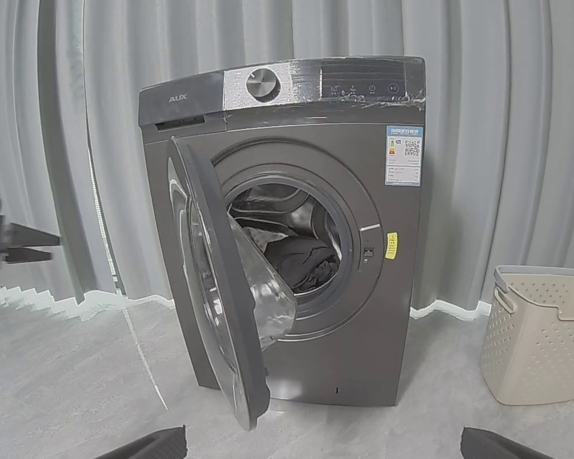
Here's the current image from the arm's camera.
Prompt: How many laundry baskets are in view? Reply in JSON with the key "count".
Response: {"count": 1}

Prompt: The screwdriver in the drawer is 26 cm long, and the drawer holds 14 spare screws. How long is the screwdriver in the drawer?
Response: 26 cm

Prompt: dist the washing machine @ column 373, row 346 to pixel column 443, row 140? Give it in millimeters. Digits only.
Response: 794

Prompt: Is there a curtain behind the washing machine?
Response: Yes, a grey curtain hangs behind it.

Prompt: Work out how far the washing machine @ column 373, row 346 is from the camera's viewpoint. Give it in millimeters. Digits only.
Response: 639

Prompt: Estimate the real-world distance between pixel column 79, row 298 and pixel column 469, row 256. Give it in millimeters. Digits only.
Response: 1860

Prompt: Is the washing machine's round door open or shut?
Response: It is open.

